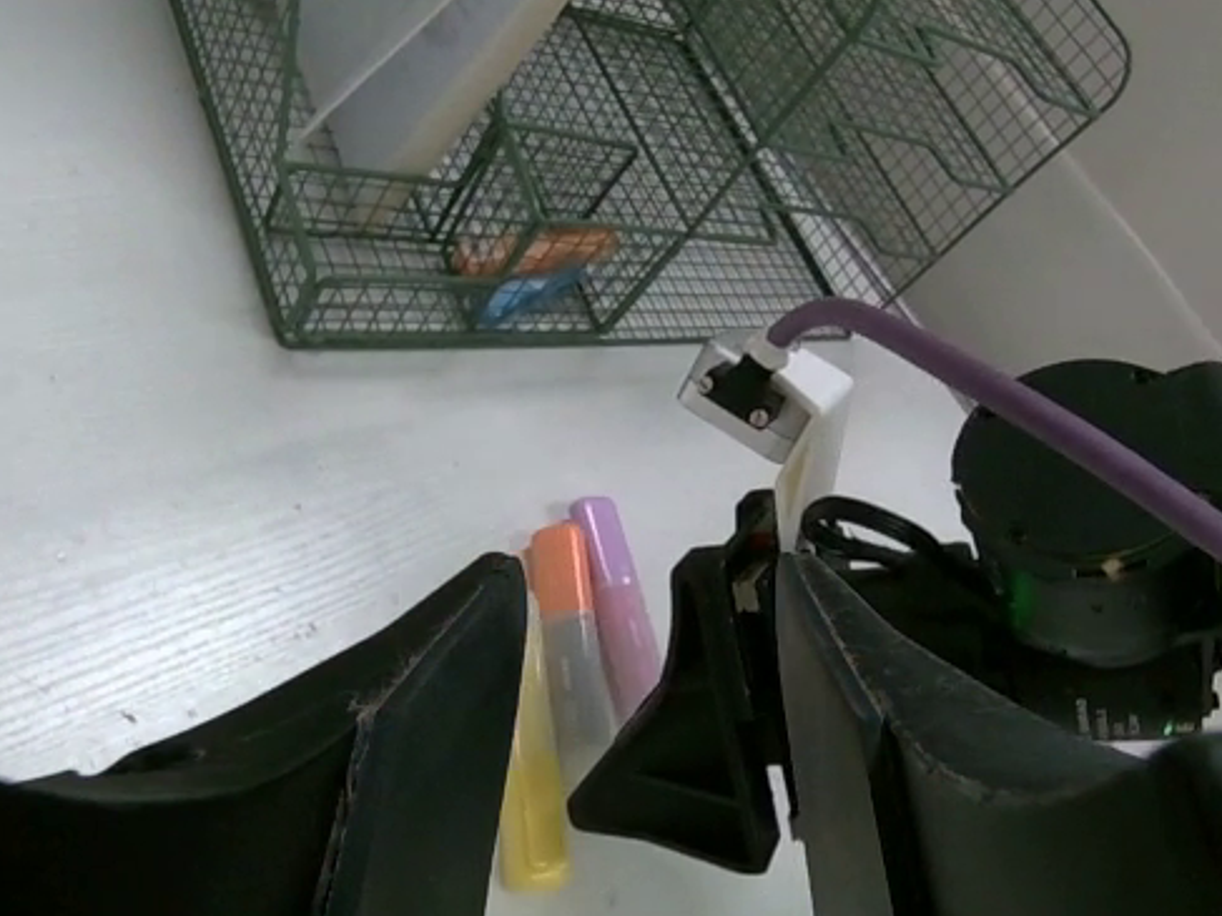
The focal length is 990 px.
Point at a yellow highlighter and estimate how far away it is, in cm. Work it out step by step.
Pixel: (533, 801)
Edges: (534, 606), (534, 889)
Span in the image = 889 - 606 = 283 px
True span ≈ 11.1 cm
Depth = focal length × true span / span in the image = 990 × 11.1 / 283 = 38.8 cm
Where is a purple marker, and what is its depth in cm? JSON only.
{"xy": [626, 636], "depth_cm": 42.3}
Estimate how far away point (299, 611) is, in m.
0.36
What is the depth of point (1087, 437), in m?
0.20
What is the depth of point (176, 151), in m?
0.44
